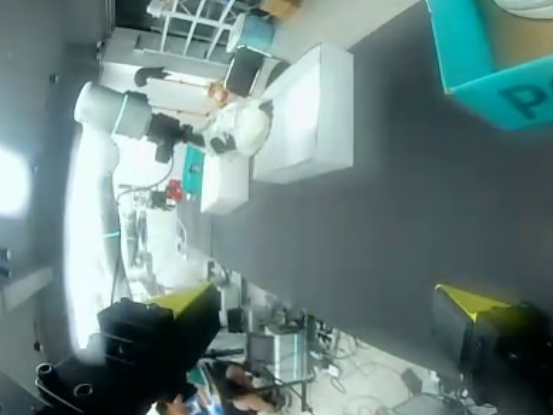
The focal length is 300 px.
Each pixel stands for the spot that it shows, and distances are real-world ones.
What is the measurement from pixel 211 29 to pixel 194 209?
3.239 meters

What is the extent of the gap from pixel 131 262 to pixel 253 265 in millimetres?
846

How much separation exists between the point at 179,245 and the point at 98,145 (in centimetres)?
395.9

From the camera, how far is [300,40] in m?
2.689

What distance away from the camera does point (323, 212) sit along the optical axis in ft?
2.458

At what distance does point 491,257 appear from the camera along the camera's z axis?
33.8 cm

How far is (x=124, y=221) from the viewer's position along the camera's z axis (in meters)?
1.680

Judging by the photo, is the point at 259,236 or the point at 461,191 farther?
the point at 259,236

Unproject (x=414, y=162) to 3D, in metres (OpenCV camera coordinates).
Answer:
(0.241, -0.077, 0.484)

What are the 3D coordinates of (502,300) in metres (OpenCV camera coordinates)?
(0.300, 0.139, 0.311)

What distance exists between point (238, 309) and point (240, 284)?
1.096 m

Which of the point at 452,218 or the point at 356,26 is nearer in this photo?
the point at 452,218

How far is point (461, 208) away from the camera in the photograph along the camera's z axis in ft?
1.283

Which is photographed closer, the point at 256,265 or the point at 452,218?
the point at 452,218

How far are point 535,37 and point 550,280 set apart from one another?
13.25 inches

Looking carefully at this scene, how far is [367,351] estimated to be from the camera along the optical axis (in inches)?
63.38

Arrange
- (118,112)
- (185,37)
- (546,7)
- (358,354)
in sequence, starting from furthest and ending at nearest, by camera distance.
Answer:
(185,37)
(358,354)
(118,112)
(546,7)

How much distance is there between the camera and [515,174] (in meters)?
0.306

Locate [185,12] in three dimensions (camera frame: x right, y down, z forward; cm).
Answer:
(-140.8, -265.7, 344.0)

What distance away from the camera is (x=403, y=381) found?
132.0cm

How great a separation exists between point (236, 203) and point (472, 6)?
1.192m

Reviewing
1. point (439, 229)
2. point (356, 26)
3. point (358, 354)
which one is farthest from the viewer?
point (356, 26)

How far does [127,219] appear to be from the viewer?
5.542 feet
